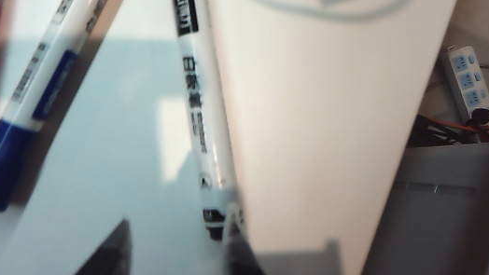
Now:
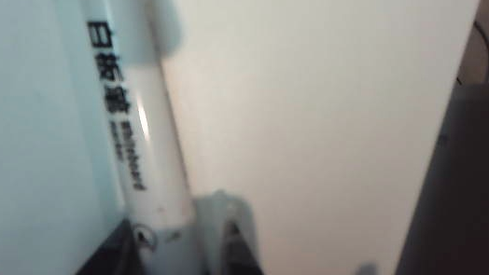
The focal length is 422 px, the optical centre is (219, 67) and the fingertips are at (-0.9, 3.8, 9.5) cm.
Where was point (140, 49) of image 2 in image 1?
[210, 73]
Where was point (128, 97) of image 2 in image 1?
[201, 99]
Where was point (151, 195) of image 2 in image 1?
[210, 155]
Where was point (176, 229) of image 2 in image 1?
[223, 178]
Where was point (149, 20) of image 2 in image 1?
[215, 58]
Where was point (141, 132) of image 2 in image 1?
[207, 119]
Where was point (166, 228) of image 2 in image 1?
[217, 176]
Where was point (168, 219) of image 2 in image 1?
[219, 171]
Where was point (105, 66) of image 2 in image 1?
[191, 81]
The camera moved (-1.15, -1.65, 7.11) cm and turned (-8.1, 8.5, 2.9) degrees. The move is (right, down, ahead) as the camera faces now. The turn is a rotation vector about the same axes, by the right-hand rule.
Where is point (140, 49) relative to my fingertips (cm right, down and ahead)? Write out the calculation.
Match in image 1: (210, 73)
Lens distortion: small
Corrected for the turn = (210, 73) rotated by (8.1, -8.5, -2.9) degrees = (145, 15)
Shift in y = 15 - 49 = -34 px
Pixels from centre = 15 - 67 = -52 px
Depth = (focal length · move down - pixels from centre · move ahead) / shift = (422 · (-1.65) - (-52) · 7.11) / (-34) = (-696.3 - (-369.72)) / (-34) = -326.58 / (-34) = 9.6 cm
Right of the camera = (x - centre x) · depth / focal length = (140 - 219) · 9.6 / 422 = -1.8 cm
Down from the camera = (y - centre y) · depth / focal length = (49 - 67) · 9.6 / 422 = -0.4 cm
From the fingertips = (right, down, depth) - fingertips = (-1.8, -0.4, 9.6) - (-0.9, 3.8, 9.5) = (-0.9, -4.2, 0.1) cm
Would closing now pinch that exact spot? no
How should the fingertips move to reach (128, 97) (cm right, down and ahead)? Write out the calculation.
Match in image 1: (201, 99)
Lens distortion: small
Corrected for the turn = (201, 99) rotated by (8.1, -8.5, -2.9) degrees = (138, 42)
Shift in y = 42 - 97 = -55 px
Pixels from centre = 42 - 67 = -25 px
Depth = (focal length · move down - pixels from centre · move ahead) / shift = (422 · (-1.65) - (-25) · 7.11) / (-55) = (-696.3 - (-177.75)) / (-55) = -518.55 / (-55) = 9.4 cm
Right of the camera = (x - centre x) · depth / focal length = (128 - 219) · 9.4 / 422 = -2.0 cm
Down from the camera = (y - centre y) · depth / focal length = (97 - 67) · 9.4 / 422 = 0.7 cm
From the fingertips = (right, down, depth) - fingertips = (-2.0, 0.7, 9.4) - (-0.9, 3.8, 9.5) = (-1.1, -3.1, -0.1) cm
Would closing now pinch that exact spot? no
